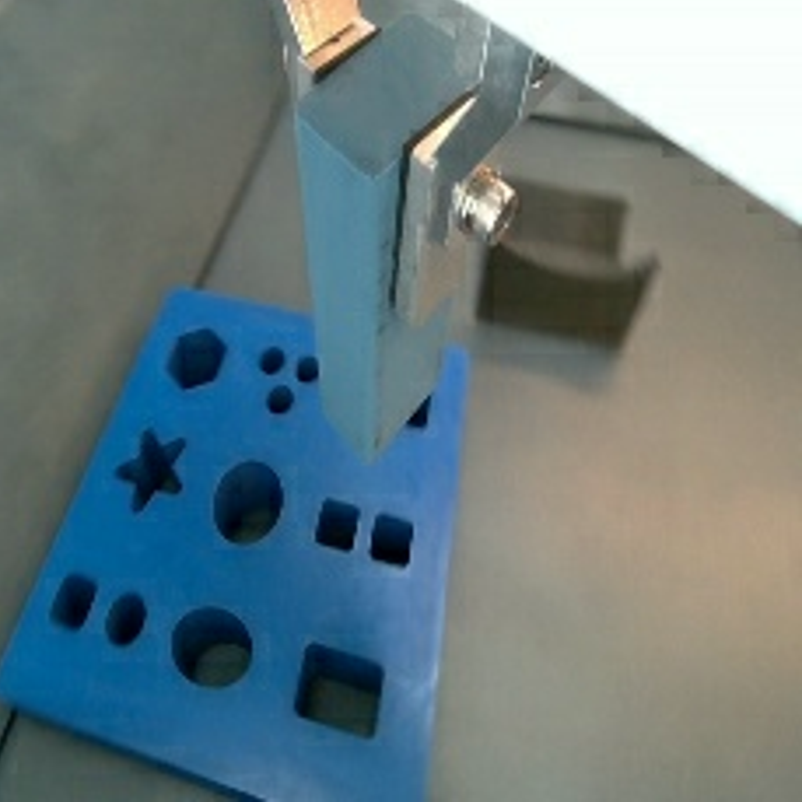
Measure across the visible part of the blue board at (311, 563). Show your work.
Real size ≈ 22.6 cm
Opposite edges: (70, 509), (442, 593)
Size in pixels = √((442 − 70)² + (593 − 509)²) = 381 px
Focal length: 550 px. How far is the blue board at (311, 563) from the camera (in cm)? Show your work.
Depth = focal length × real size / size in pixels = 550 × 22.6 / 381 = 32.6 cm
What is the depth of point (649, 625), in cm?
34.1
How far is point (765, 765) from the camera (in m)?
0.303
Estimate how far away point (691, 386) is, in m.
0.424
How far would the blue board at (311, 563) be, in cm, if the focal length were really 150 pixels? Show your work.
Depth = focal length × real size / size in pixels = 150 × 22.6 / 381 = 8.9 cm
